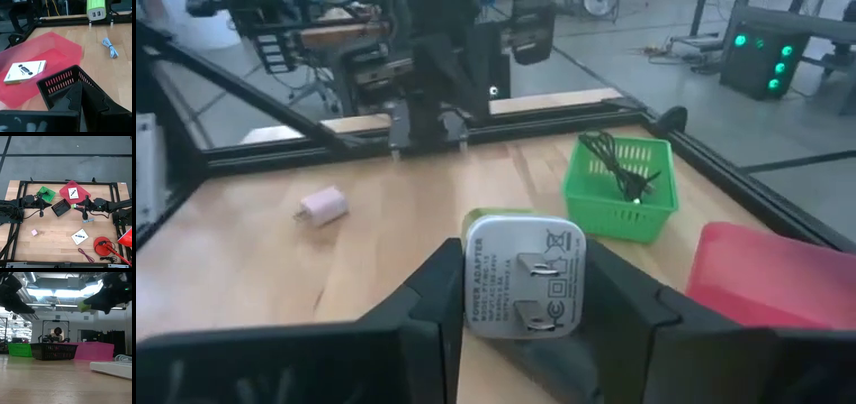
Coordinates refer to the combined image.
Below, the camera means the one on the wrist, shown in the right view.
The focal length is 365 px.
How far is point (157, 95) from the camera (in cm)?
48.4
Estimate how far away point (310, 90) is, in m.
2.962
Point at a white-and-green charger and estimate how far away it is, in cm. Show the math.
Position in the image: (523, 275)
Opposite edges: (524, 213), (524, 339)
Size in the image = 339 - 213 = 126 px
True size ≈ 3.2 cm
Depth = focal length * true size / size in the image = 365 * 3.2 / 126 = 9.3 cm
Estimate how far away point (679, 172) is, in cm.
50.3
